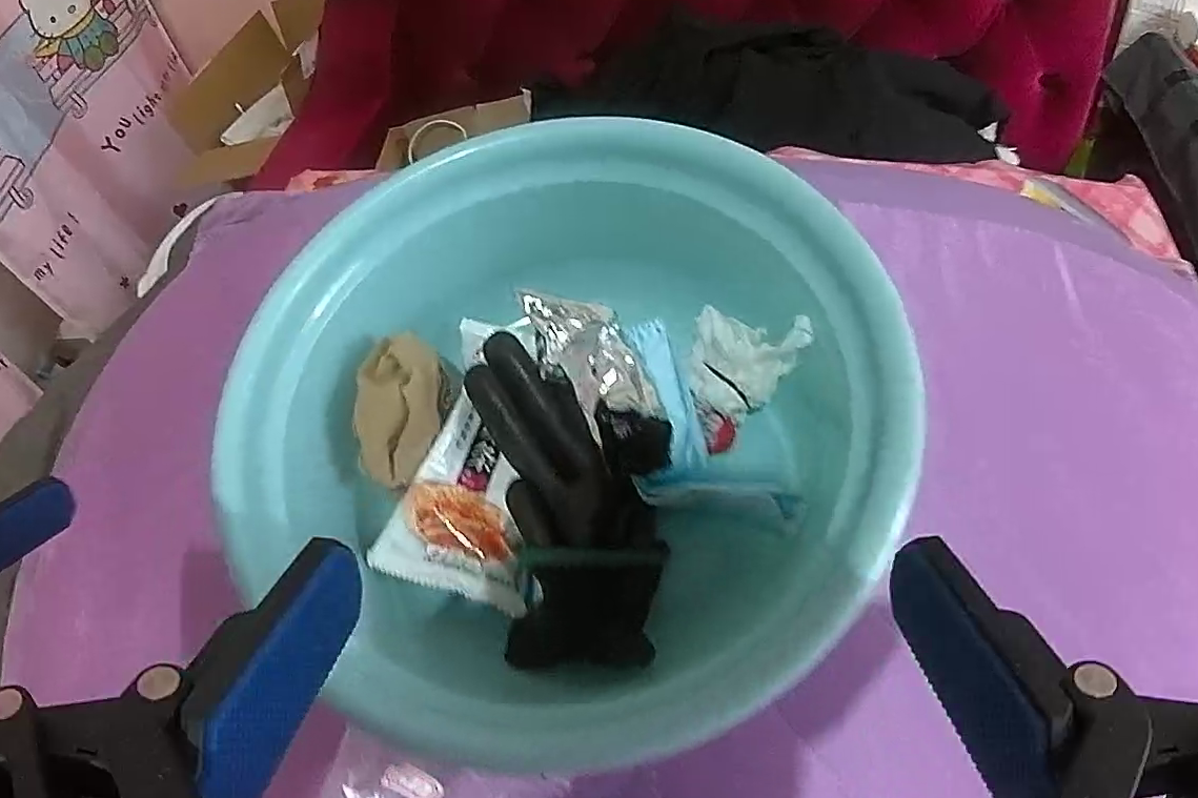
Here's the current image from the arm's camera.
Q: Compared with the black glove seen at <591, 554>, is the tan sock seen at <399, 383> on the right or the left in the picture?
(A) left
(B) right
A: A
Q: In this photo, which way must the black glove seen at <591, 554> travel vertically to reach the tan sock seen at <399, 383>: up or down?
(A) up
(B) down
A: A
